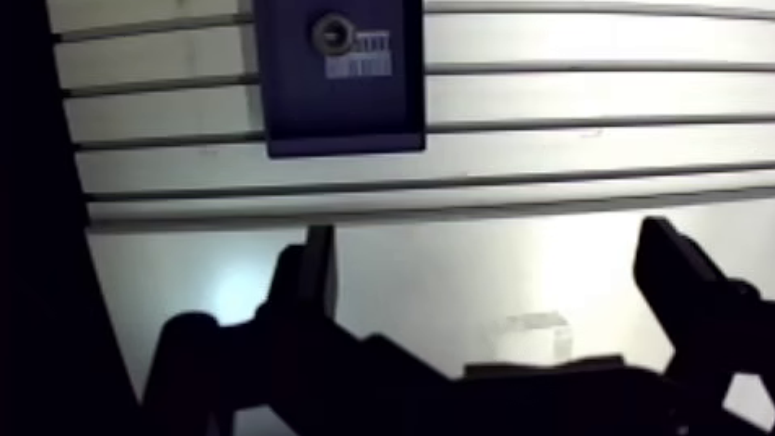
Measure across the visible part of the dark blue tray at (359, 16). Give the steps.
Physical size ≈ 12.7 cm
Opposite edges: (252, 21), (421, 14)
Size in the image = sqrt((421 - 252)^2 + (21 - 14)^2) = 169 px
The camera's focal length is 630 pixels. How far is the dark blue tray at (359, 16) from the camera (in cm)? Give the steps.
Depth = focal length * physical size / size in the image = 630 * 12.7 / 169 = 47.3 cm
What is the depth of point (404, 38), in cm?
48.1
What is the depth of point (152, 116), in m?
0.506
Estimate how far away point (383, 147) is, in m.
0.492
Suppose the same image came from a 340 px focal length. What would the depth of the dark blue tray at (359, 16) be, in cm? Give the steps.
Depth = focal length * physical size / size in the image = 340 * 12.7 / 169 = 25.6 cm
